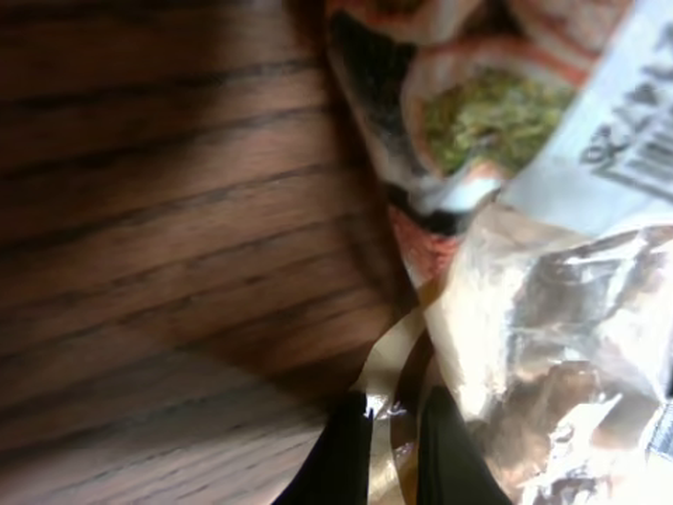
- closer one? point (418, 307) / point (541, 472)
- point (418, 307)
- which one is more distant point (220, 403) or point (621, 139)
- point (220, 403)
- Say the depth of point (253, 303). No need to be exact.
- 7 centimetres
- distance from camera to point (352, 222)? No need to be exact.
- 7 centimetres
